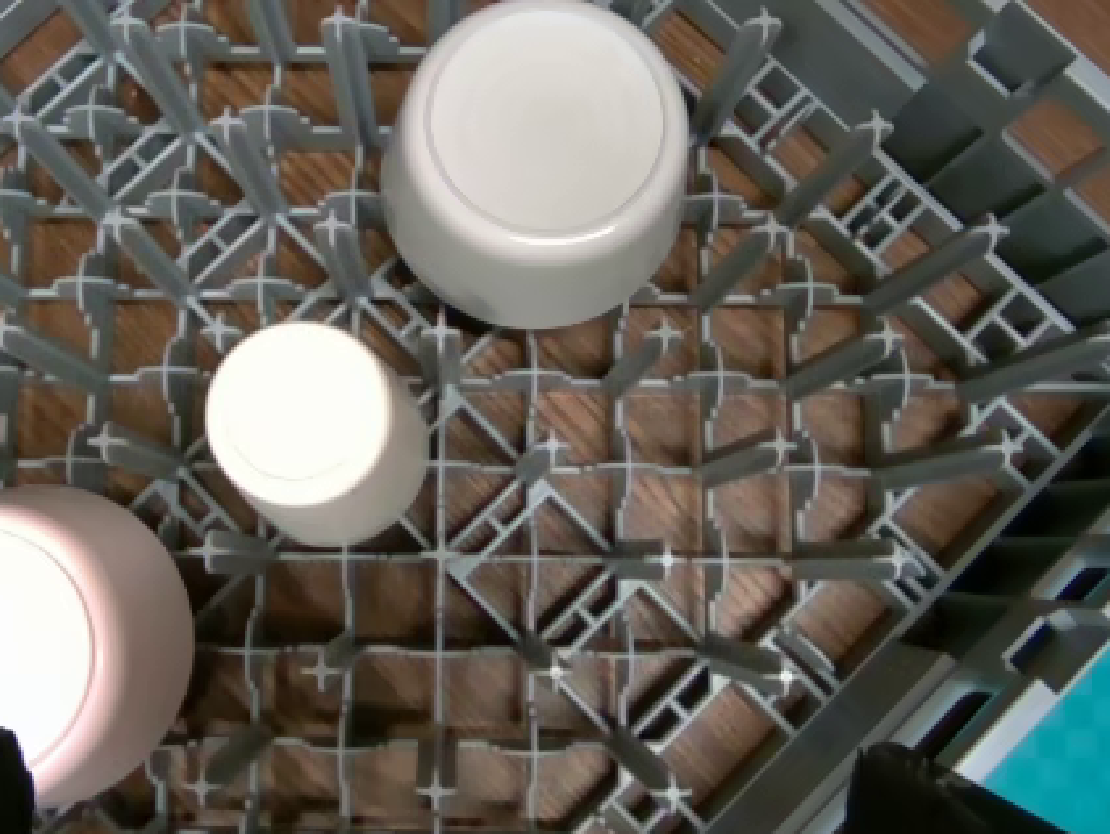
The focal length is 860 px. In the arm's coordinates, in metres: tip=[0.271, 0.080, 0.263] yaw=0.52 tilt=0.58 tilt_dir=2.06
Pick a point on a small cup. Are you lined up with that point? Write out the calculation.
Small cup: pixel (301, 430)
Spot straight below the gripper: (427, 633)
Error right in the picture ~ -0.038 m
Error up in the picture ~ 0.066 m
Picture right, in the arm's axes = (cos(yaw), sin(yaw)) = (cos(0.52), sin(0.52)) = (0.868, 0.497)
Picture up, in the arm's axes = (-sin(yaw), cos(yaw)) = (-0.497, 0.868)
Move = error right * picture right + error up * picture up = -0.038 * (0.868, 0.497) + 0.066 * (-0.497, 0.868) = (-0.066, 0.038) m
Goal = tip + move = (0.271, 0.080) + (-0.066, 0.038) = (0.205, 0.118) m
Distance to move = sqrt((-0.066)**2 + 0.038**2) = 0.076 m
Lined up (within 0.02 m)? 0.076 >= 0.02, so no
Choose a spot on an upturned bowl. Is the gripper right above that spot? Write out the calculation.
Upturned bowl: pixel (537, 159)
Spot straight below the gripper: (427, 633)
Error right in the picture ~ 0.036 m
Error up in the picture ~ 0.163 m
Picture right, in the arm's axes = (cos(yaw), sin(yaw)) = (cos(0.52), sin(0.52)) = (0.868, 0.497)
Picture up, in the arm's axes = (-sin(yaw), cos(yaw)) = (-0.497, 0.868)
Move = error right * picture right + error up * picture up = 0.036 * (0.868, 0.497) + 0.163 * (-0.497, 0.868) = (-0.050, 0.159) m
Goal = tip + move = (0.271, 0.080) + (-0.050, 0.159) = (0.221, 0.239) m
Distance to move = sqrt((-0.050)**2 + 0.159**2) = 0.167 m
Lined up (within 0.02 m)? 0.167 >= 0.02, so no
